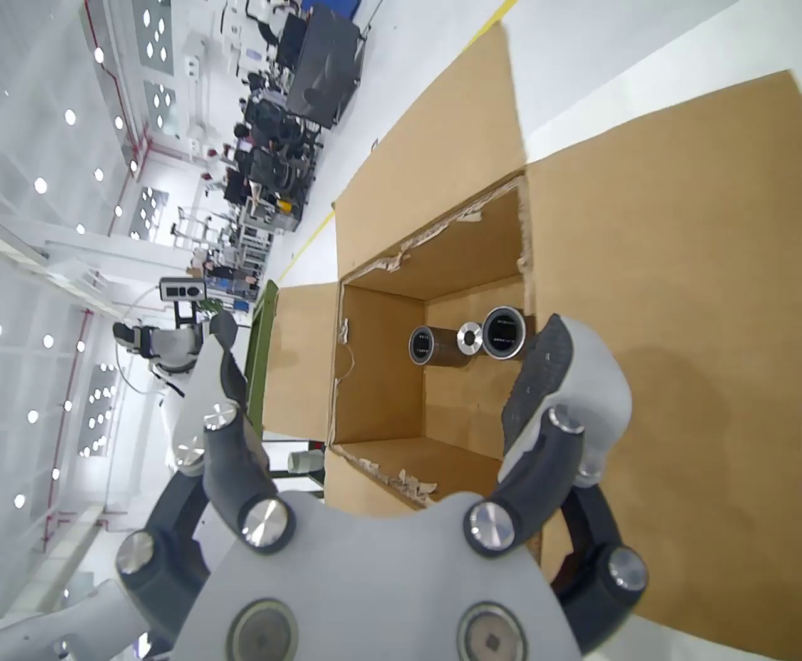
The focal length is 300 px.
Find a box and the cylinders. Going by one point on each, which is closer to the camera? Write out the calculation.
Box: pixel (657, 249), depth ≈ 11.5 cm
Cylinders: pixel (502, 332), depth ≈ 29.6 cm
Compare the depths: 11.5 < 29.6
Answer: box
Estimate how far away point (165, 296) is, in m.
0.45
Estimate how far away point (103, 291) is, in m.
5.07
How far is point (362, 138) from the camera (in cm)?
295.9
